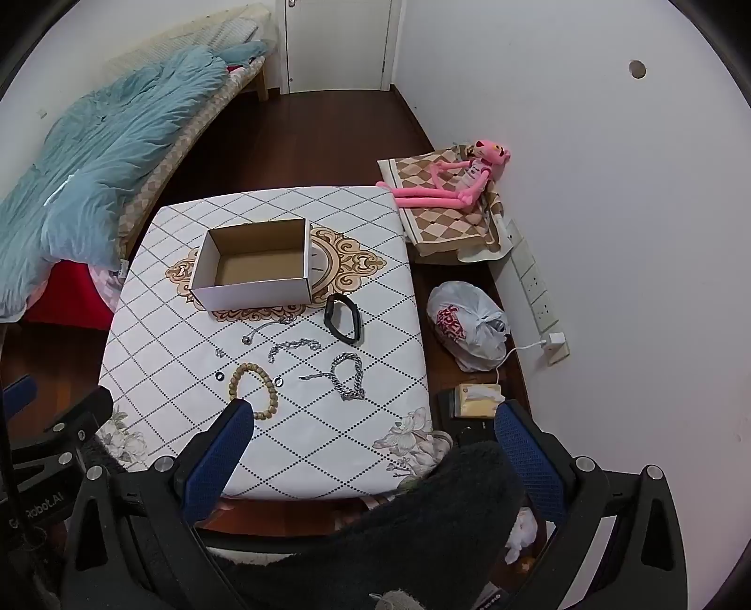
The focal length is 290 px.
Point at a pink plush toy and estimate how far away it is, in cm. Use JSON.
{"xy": [488, 155], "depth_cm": 73.4}
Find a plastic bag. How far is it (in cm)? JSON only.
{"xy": [470, 324], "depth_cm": 74.4}
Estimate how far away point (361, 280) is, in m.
0.47
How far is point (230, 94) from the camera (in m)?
1.00
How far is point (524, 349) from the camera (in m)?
0.78
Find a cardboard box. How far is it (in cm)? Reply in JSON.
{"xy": [259, 263], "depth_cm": 46.2}
